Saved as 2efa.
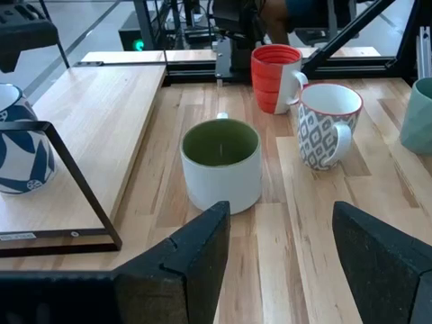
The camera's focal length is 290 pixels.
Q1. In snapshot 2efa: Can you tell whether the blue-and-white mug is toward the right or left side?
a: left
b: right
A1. a

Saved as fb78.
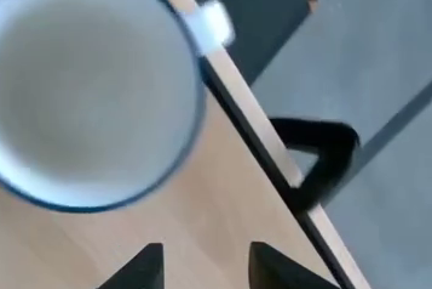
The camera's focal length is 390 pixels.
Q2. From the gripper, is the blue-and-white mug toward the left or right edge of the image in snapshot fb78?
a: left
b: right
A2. a

